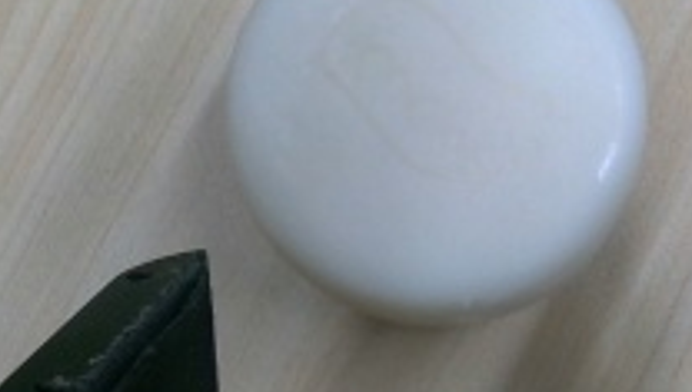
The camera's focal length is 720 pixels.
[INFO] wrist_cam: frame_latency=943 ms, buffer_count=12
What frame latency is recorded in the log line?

The recorded frame latency is 943 ms.

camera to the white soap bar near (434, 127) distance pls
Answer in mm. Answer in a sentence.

I'd say 104 mm.

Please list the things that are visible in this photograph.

Rounded white object, dark gripper tip, pale streaked surface

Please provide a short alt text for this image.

A smooth, rounded white object rests on a pale, streaked surface near a dark gripper tip.

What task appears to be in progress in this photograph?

Possibly approaching an object to grasp it

